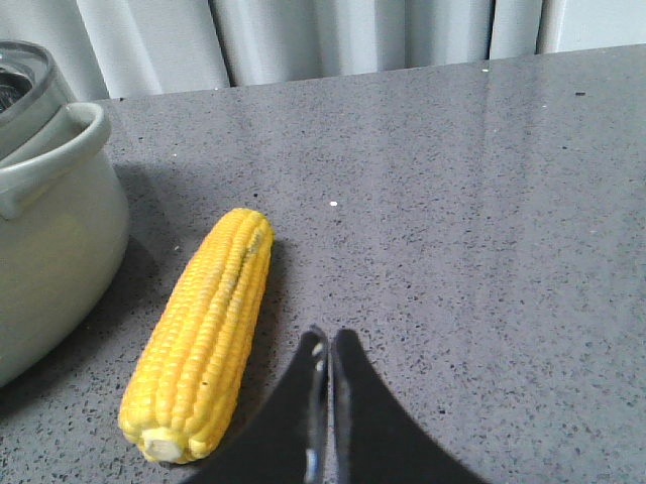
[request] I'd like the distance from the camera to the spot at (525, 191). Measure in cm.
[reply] roughly 35.9 centimetres
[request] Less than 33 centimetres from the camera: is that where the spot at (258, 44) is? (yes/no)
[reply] no
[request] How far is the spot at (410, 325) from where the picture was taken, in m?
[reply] roughly 0.276 metres
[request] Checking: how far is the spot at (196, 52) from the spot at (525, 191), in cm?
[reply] roughly 39.1 centimetres
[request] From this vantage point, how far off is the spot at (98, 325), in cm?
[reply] roughly 30.5 centimetres
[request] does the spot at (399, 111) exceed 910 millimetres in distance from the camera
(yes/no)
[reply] no
